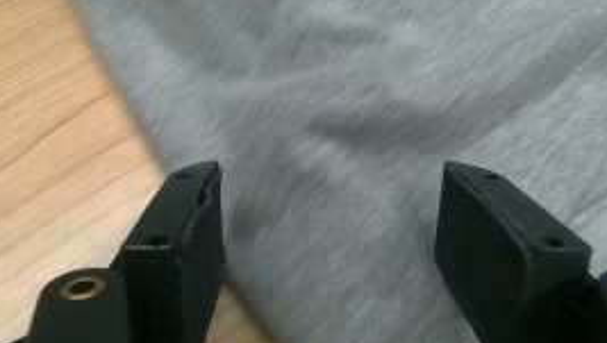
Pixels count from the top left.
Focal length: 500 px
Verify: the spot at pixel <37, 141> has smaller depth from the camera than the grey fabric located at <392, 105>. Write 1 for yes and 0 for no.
0
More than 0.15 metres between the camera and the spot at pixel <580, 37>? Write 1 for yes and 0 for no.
0
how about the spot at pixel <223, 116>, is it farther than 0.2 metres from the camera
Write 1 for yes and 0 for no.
0
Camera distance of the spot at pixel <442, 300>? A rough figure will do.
0.09 metres
